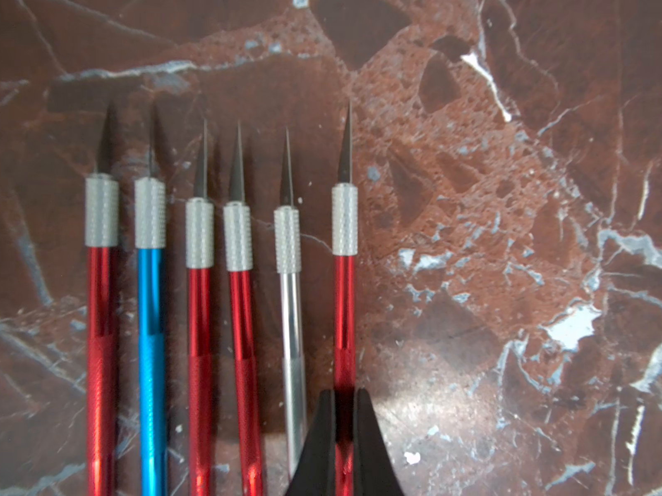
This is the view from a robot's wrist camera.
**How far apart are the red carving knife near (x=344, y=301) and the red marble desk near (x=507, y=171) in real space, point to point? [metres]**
0.073

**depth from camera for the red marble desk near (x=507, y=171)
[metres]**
0.098

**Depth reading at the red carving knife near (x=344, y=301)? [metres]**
0.096

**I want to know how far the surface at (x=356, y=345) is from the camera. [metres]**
0.102

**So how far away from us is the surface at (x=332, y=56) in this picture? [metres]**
0.094

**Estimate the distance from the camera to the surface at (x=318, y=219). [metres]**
0.098

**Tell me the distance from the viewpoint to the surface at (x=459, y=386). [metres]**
0.104

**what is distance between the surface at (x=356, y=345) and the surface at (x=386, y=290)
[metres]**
0.022

